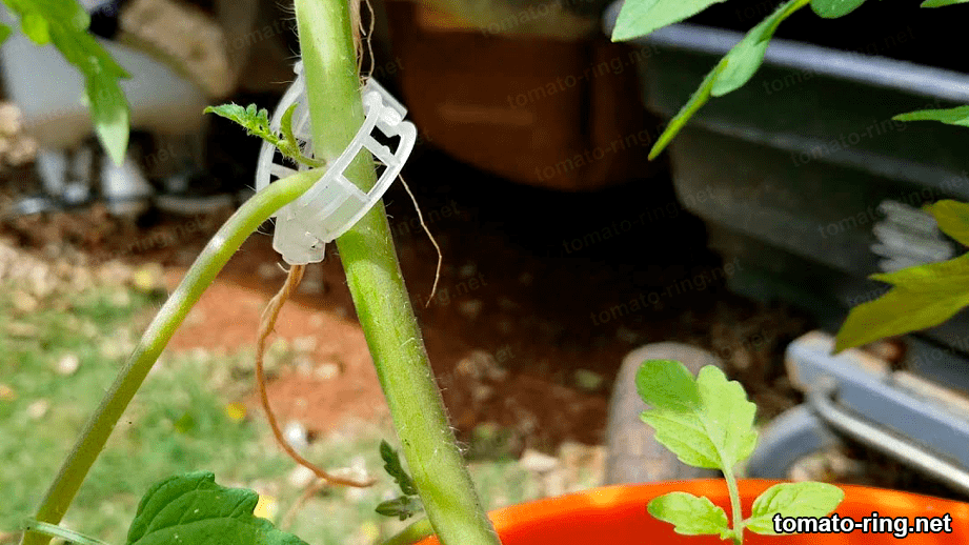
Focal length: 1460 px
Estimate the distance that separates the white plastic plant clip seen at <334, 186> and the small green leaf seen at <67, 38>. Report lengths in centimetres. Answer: Just about 10.3 cm.
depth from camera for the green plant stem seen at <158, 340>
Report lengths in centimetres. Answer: Depth: 21.5 cm.
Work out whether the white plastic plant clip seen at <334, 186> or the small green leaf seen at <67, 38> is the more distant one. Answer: The small green leaf lies farther out.
